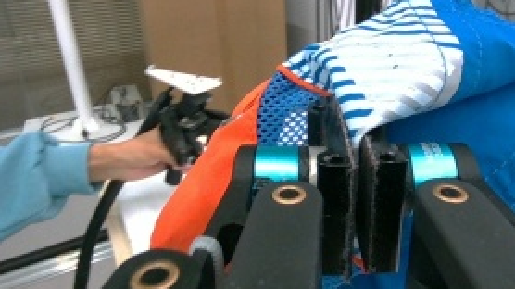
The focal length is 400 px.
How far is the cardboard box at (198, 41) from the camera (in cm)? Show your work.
Real size ≈ 74.6 cm
Edges: (145, 45), (285, 36)
Size in the image = sqrt((285 - 145)^2 + (45 - 36)^2) = 140 px
Depth = focal length * real size / size in the image = 400 * 74.6 / 140 = 213.1 cm
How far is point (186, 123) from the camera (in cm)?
52.0
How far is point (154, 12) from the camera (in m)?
1.916
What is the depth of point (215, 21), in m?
2.064
